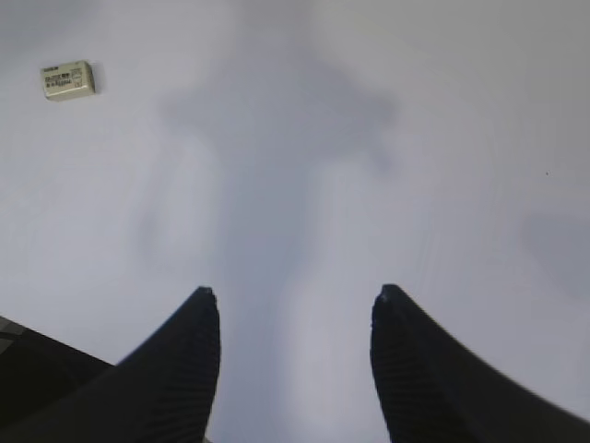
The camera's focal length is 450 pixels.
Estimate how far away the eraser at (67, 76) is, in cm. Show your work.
Actual size ~ 2.4 cm
Edges: (65, 64), (72, 98)
Size in the image = sqrt((72 - 65)**2 + (98 - 64)**2) = 35 px
Distance from the camera = focal length * actual size / size in the image = 450 * 2.4 / 35 = 30.9 cm
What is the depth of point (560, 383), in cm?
32.9
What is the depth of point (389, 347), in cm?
10.0
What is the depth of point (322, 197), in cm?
33.4
